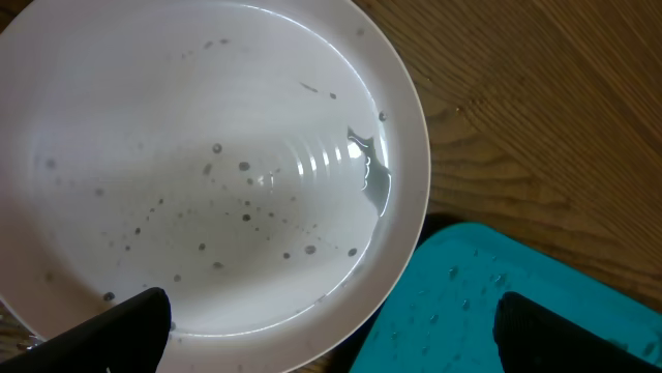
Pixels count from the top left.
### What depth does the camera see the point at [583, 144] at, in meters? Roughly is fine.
Looks like 0.26 m.

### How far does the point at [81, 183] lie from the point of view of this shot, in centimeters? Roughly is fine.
It's about 15 cm away.

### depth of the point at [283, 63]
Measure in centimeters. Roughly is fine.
Somewhere near 16 cm.

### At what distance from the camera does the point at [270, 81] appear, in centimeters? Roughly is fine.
Roughly 16 cm.

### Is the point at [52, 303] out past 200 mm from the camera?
no

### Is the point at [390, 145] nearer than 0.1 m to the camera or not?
no

